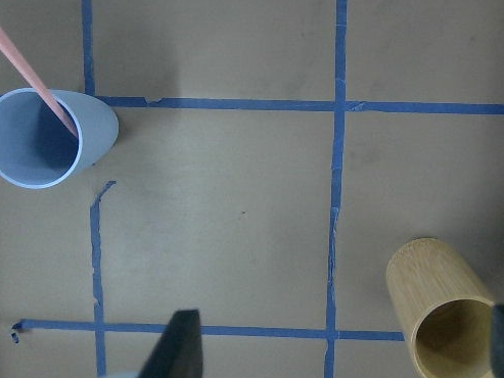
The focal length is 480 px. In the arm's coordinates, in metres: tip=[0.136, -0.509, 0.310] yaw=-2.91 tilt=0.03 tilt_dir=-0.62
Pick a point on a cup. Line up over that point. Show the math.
Cup: at (34, 152)
Where the gripper would land: (328, 176)
Offset right in the image ≈ -0.258 m
Offset up in the image ≈ 0.036 m
Image right, in the arm's axes = (cos(yaw), sin(yaw)) = (cos(-2.91), sin(-2.91)) = (-0.973, -0.230)
Image up, in the arm's axes = (-sin(yaw), cos(yaw)) = (0.230, -0.973)
Move = offset right · image right + offset up · image up = -0.258 · (-0.973, -0.230) + 0.036 · (0.230, -0.973) = (0.259, 0.024) m
New position = tip + move = (0.136, -0.509) + (0.259, 0.024) = (0.395, -0.485) m
Distance to move = √(0.259² + 0.024²) = 0.260 m
Lined up to begin with (within 0.02 m)? 0.260 ≥ 0.02, so no
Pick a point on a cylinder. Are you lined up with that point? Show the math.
Cylinder: at (443, 302)
Where the gripper would land: (328, 176)
Offset right in the image ≈ 0.082 m
Offset up in the image ≈ -0.078 m
Image right, in the arm's axes = (cos(yaw), sin(yaw)) = (cos(-2.91), sin(-2.91)) = (-0.973, -0.230)
Image up, in the arm's axes = (-sin(yaw), cos(yaw)) = (0.230, -0.973)
Move = offset right · image right + offset up · image up = 0.082 · (-0.973, -0.230) + (-0.078) · (0.230, -0.973) = (-0.098, 0.057) m
New position = tip + move = (0.136, -0.509) + (-0.098, 0.057) = (0.038, -0.452) m
Distance to move = √((-0.098)² + 0.057²) = 0.113 m
Lined up (within 0.02 m)? 0.113 ≥ 0.02, so no
